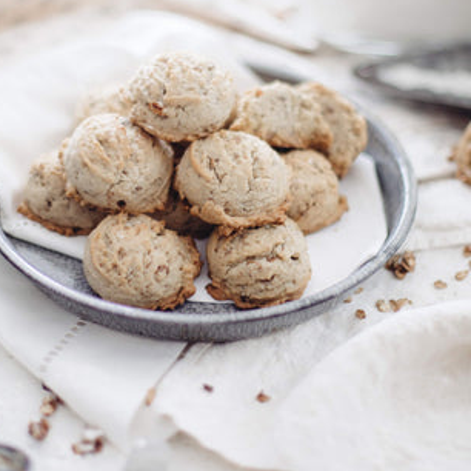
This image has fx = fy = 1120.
What's the minimum gripper opening that fits around the golden brown scone at [140, 262] in cm?
roughly 5.1 centimeters
Work out how far the golden brown scone at [140, 262] is from the camera's viewpoint. In cm, please.
roughly 49.8 centimeters
